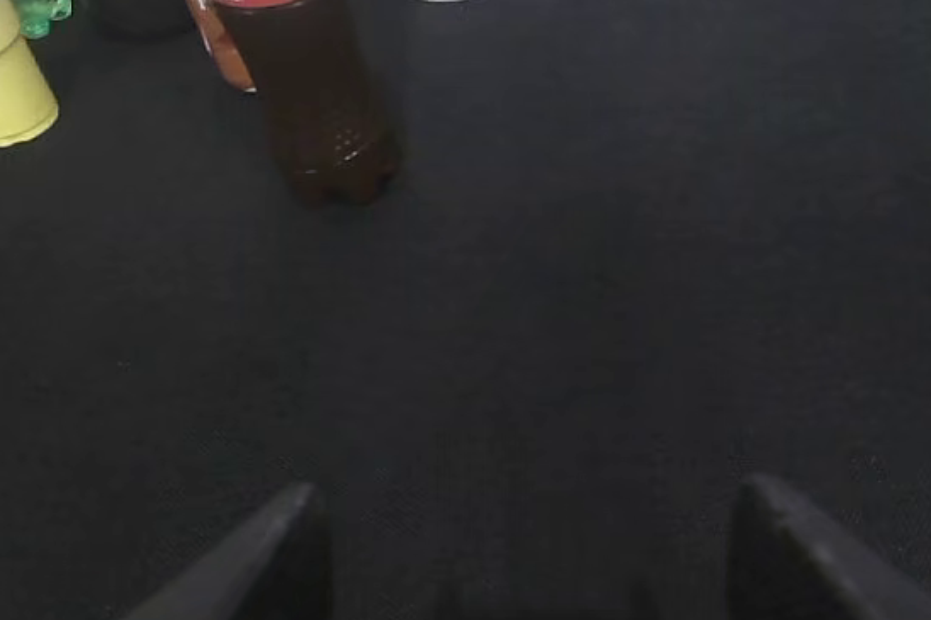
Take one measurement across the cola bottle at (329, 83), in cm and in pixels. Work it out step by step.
Physical size ≈ 4.5 cm
Endpoints: (264, 107), (366, 71)
Size in pixels = √((366 - 264)² + (107 - 71)²) = 108 px
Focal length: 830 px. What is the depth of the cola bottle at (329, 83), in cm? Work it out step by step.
Depth = focal length · physical size / size in pixels = 830 · 4.5 / 108 = 34.6 cm
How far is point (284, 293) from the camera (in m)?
0.345
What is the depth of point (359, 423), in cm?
30.0
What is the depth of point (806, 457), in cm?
27.2
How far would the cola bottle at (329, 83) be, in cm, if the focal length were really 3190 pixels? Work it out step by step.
Depth = focal length · physical size / size in pixels = 3190 · 4.5 / 108 = 132.9 cm
